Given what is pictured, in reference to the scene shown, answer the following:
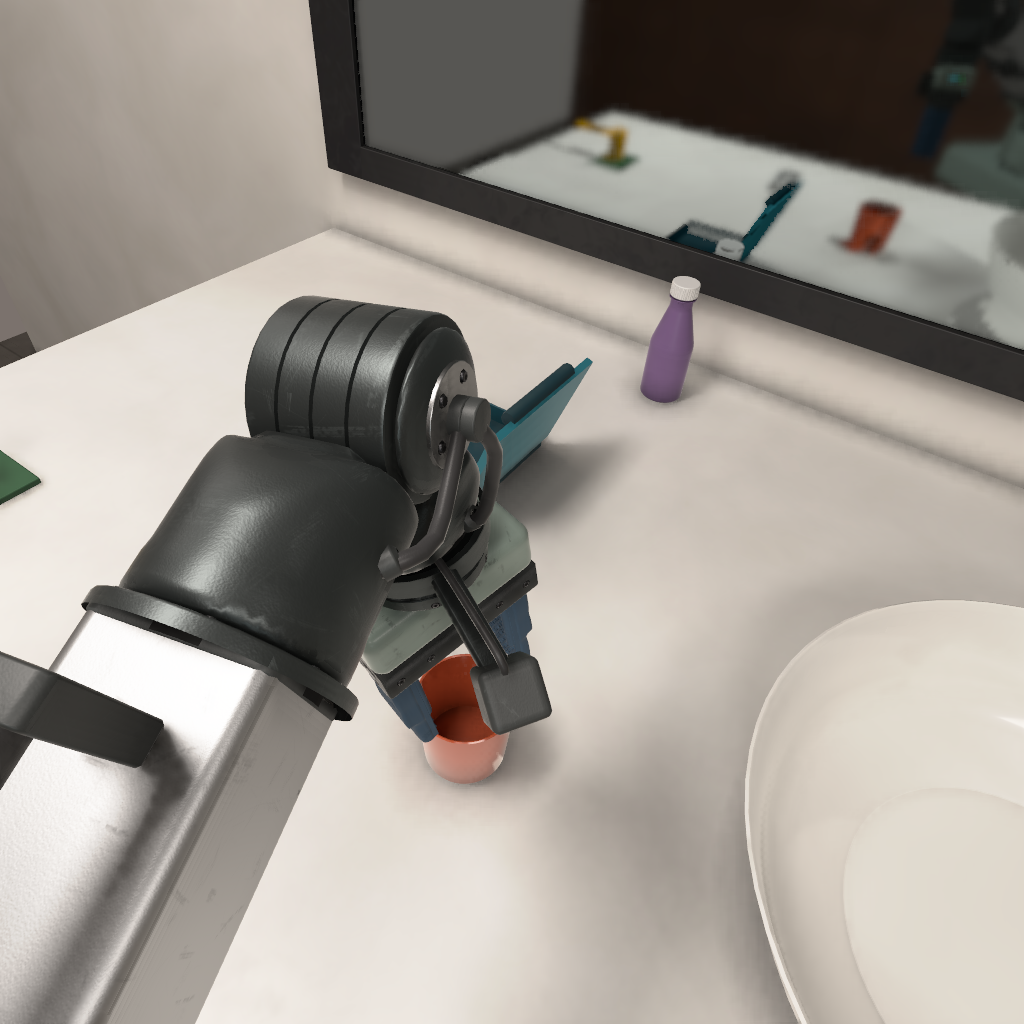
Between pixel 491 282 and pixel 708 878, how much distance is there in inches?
36.33

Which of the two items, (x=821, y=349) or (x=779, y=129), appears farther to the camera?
(x=821, y=349)

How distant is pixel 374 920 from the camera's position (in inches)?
18.94

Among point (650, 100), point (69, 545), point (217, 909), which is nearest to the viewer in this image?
point (217, 909)

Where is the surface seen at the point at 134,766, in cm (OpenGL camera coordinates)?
(-8.9, -6.0, -16.6)

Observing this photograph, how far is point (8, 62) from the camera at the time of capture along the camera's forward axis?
158.9cm

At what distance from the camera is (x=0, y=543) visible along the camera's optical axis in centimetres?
70.3

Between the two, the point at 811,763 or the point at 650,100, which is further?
the point at 650,100

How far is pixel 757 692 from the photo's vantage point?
0.629 metres

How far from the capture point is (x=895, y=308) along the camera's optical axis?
2.633ft

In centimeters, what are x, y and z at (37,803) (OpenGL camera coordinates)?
(-11.2, -6.9, -16.6)

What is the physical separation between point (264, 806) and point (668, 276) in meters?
0.879

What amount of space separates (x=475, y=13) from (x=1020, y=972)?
1.099m

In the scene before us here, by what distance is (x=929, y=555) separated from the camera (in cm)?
76.5

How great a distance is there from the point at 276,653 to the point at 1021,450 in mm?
941

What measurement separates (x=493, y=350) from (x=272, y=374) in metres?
0.811

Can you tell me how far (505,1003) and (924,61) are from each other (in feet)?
2.854

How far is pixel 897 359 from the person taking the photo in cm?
85.9

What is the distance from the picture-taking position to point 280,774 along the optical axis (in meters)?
0.199

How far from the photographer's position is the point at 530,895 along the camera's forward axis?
49.8 cm

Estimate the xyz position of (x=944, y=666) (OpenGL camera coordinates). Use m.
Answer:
(0.357, -0.127, -0.581)

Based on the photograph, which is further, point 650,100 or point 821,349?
point 821,349

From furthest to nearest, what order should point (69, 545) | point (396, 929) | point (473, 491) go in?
point (69, 545) → point (396, 929) → point (473, 491)
